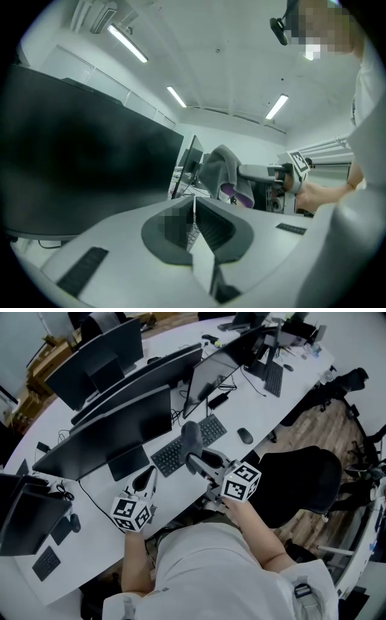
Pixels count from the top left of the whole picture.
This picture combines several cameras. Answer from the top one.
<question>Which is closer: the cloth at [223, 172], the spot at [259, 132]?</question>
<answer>The cloth at [223, 172] is closest.</answer>
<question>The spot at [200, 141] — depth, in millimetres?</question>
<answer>Around 4177 mm.</answer>
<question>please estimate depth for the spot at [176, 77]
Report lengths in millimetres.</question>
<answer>Maybe 2669 mm.</answer>
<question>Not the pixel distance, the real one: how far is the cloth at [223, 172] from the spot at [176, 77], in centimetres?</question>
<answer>~376 cm</answer>
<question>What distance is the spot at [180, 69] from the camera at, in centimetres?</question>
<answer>It's roughly 224 cm from the lens.</answer>
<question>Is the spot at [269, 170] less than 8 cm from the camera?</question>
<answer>Nope.</answer>
